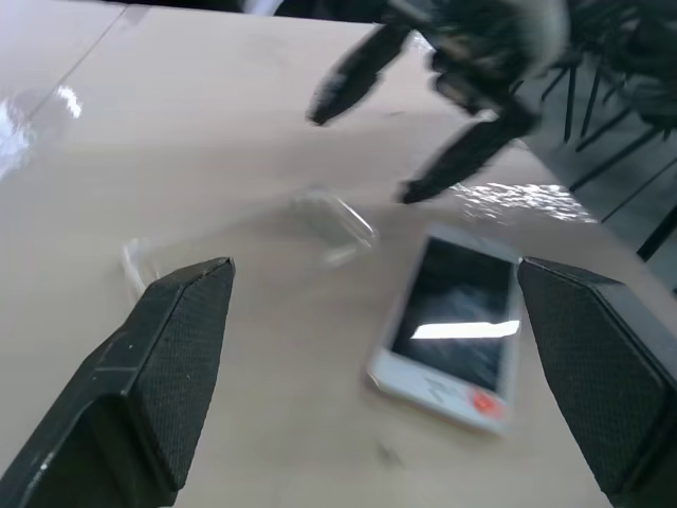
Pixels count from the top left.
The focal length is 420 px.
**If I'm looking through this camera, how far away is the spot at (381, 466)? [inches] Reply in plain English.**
The distance from the camera to the spot at (381, 466) is 5.7 in.

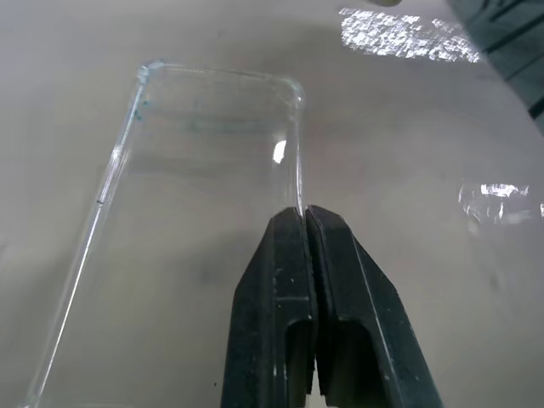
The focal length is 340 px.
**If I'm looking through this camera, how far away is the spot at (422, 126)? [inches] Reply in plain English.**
The distance from the camera to the spot at (422, 126) is 6.7 in.

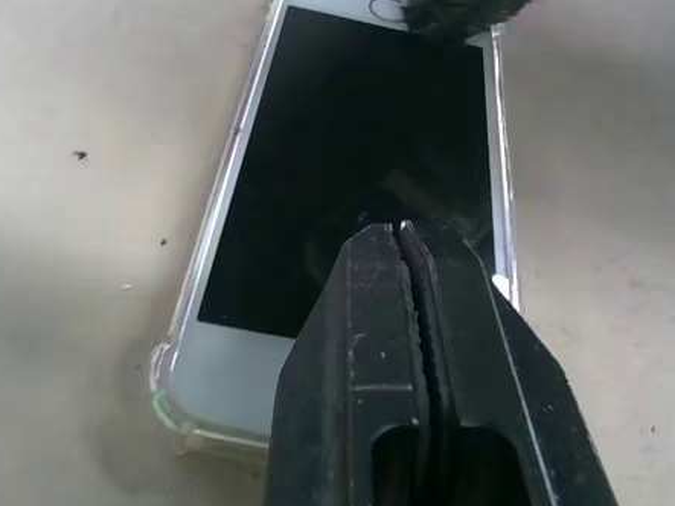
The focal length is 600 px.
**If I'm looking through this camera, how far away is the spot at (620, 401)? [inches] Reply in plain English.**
The distance from the camera to the spot at (620, 401) is 4.2 in.

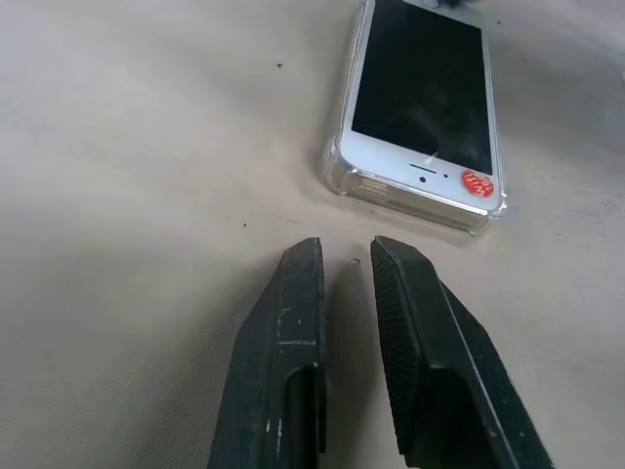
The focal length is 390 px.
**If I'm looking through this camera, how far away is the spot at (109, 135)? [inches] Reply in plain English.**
The distance from the camera to the spot at (109, 135) is 4.6 in.

